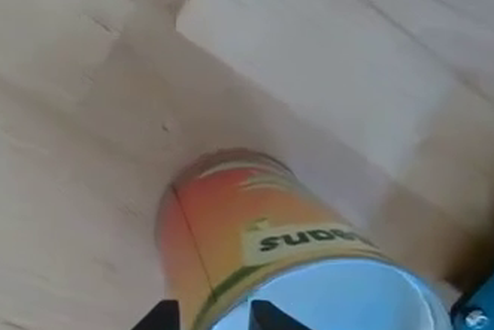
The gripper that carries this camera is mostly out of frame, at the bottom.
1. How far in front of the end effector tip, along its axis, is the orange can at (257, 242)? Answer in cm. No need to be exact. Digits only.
2
